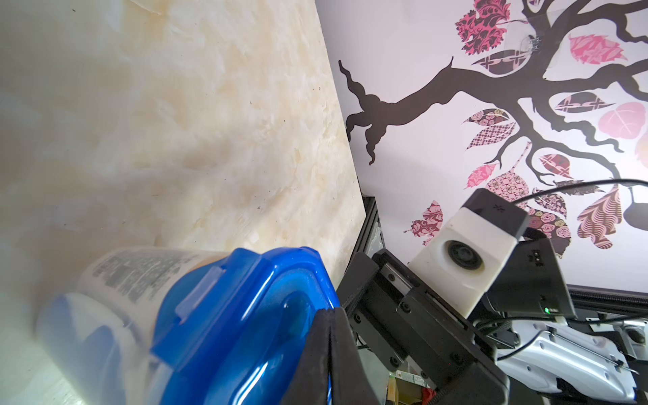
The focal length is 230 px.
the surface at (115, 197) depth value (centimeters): 15.5
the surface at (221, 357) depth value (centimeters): 6.3
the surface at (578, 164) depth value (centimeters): 46.5
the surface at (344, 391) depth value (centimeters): 5.7
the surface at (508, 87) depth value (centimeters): 44.7
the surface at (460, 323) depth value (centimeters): 16.5
